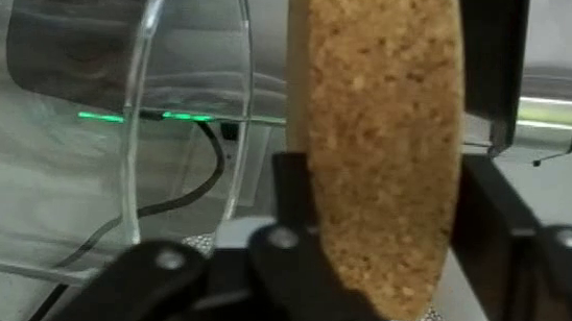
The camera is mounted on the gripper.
Depth check: is the surface at (66,170) in front of the surface at (235,293) from the camera's point of view?
Nope.
depth of the surface at (295,144)
In m, please. Round it.
0.19 meters.
The surface at (542,246) closer than the surface at (108,237)?
Yep.
